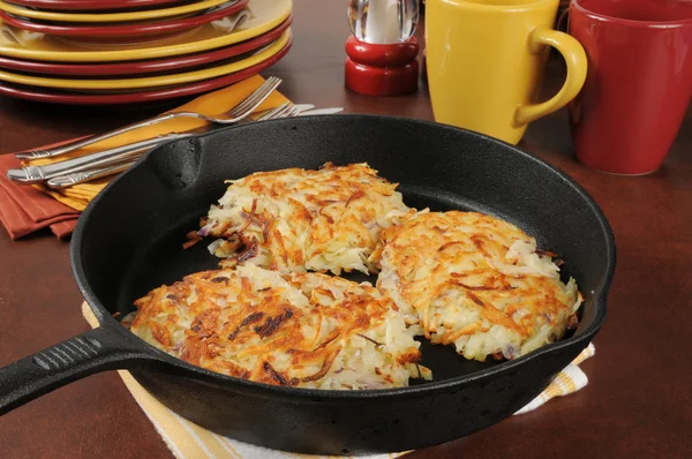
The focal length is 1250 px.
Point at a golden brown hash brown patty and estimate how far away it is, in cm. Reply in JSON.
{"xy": [283, 329], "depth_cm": 60.5}
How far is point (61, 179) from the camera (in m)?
0.737
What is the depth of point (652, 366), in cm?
63.6
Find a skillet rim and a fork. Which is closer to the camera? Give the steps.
Skillet rim: pixel (352, 394), depth ≈ 52.8 cm
Fork: pixel (136, 153), depth ≈ 75.8 cm
Comparison: 52.8 < 75.8
Answer: skillet rim
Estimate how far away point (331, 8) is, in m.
1.081
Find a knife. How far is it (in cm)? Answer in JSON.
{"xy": [120, 155], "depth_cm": 75.4}
